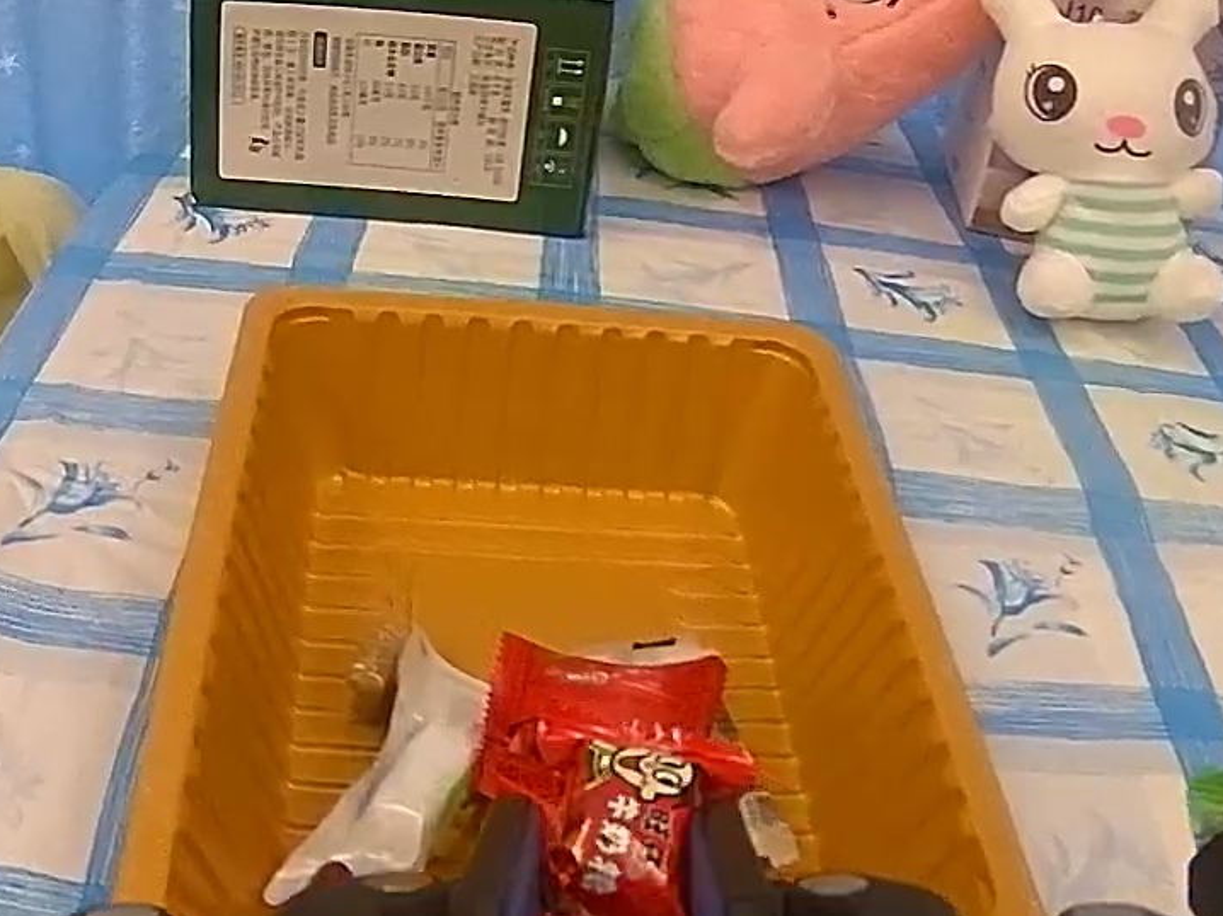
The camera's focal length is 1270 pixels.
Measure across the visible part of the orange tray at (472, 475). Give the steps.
Physical size ≈ 21.4 cm
Edges: (168, 613), (932, 612)
Size in pixels = √((932 - 168)² + (613 - 612)²) = 764 px
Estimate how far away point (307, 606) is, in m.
0.41
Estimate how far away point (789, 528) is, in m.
0.44
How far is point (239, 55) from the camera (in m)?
0.56
